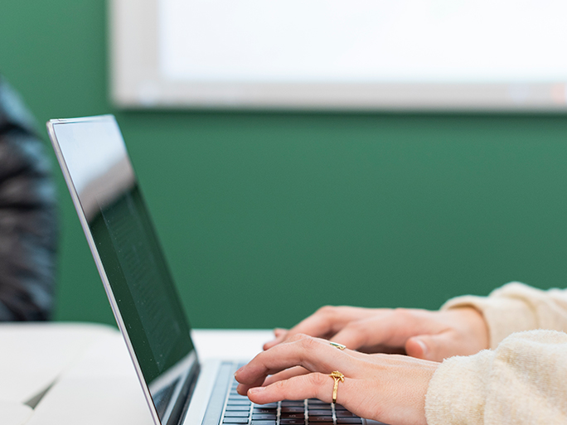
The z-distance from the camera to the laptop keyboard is 66 cm.
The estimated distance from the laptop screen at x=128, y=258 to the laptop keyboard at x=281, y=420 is 14 cm.
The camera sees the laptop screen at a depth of 68 cm.
